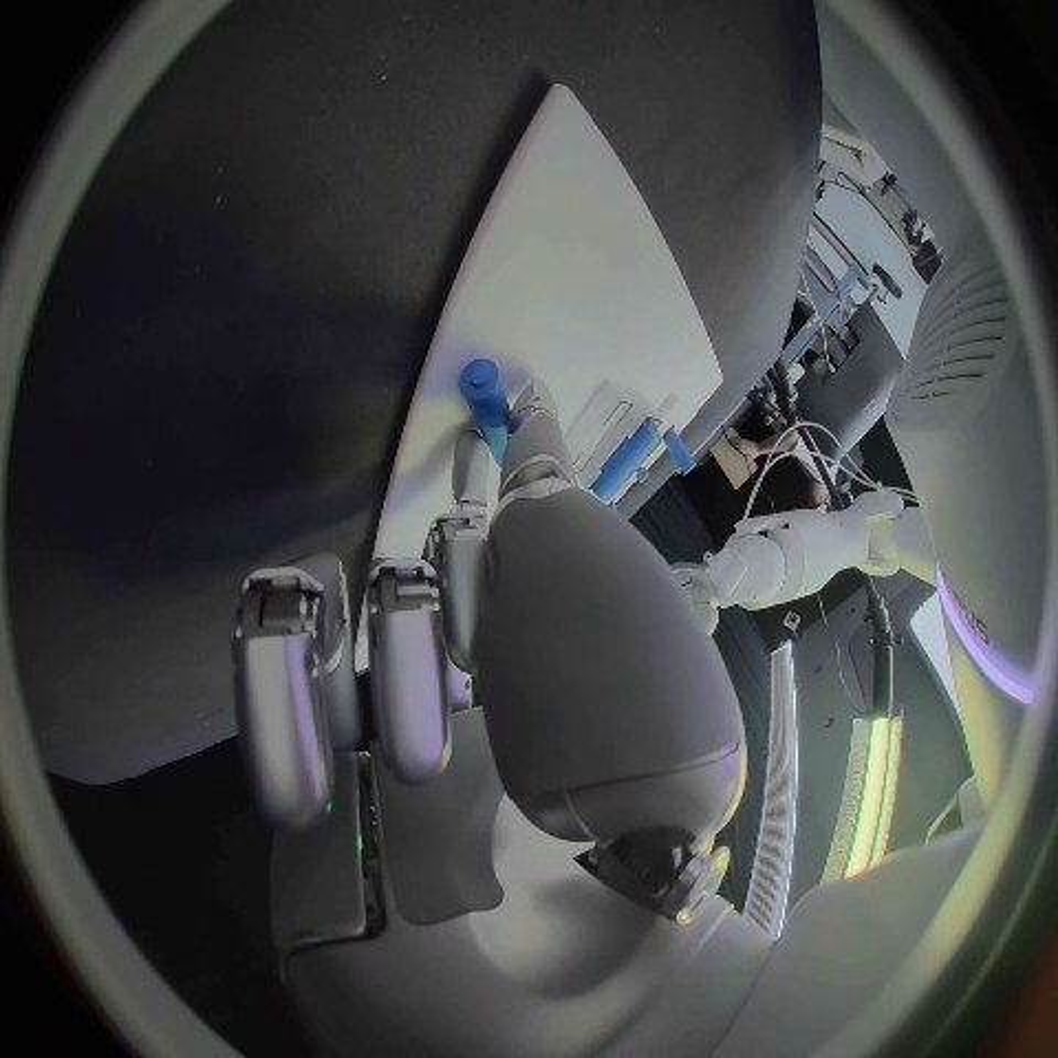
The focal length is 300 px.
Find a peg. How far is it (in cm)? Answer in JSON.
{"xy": [483, 400], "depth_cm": 10.4}
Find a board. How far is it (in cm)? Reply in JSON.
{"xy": [596, 245], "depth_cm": 8.9}
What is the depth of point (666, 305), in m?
0.138
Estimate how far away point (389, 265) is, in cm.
6.2
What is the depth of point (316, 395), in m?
0.074
